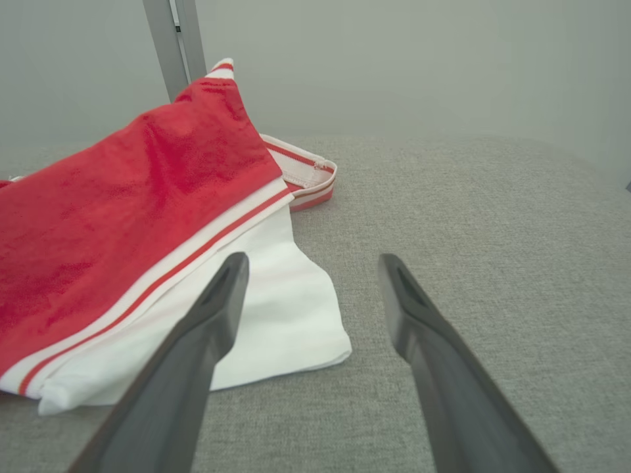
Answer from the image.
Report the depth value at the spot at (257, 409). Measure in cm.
13.6cm or so.
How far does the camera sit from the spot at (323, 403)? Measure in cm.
About 14.0cm from the camera.
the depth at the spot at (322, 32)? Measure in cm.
Estimated at 52.6cm.
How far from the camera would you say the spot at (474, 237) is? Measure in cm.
The depth is 22.5cm.
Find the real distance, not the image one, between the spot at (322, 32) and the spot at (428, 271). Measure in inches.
It's about 19.2in.
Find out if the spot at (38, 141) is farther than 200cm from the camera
no
